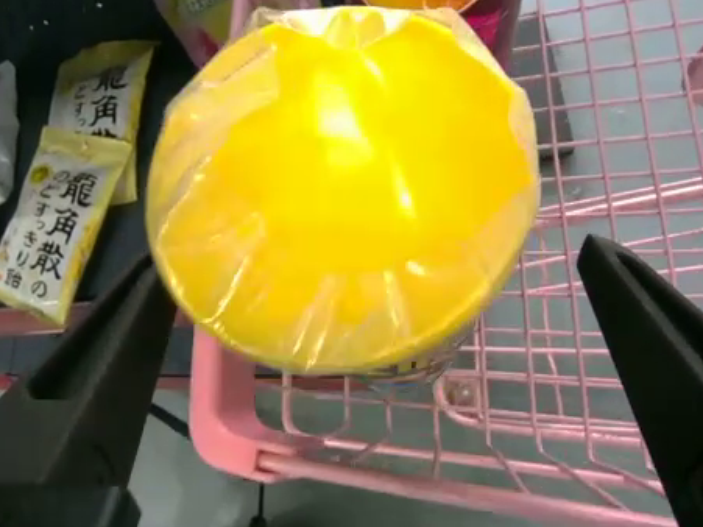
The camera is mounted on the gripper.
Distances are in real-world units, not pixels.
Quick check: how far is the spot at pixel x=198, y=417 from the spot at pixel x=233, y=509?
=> 87.2cm
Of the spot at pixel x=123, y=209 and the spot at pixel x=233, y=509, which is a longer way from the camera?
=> The spot at pixel x=233, y=509
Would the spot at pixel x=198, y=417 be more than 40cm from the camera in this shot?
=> No
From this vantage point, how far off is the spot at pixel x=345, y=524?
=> 85.9cm
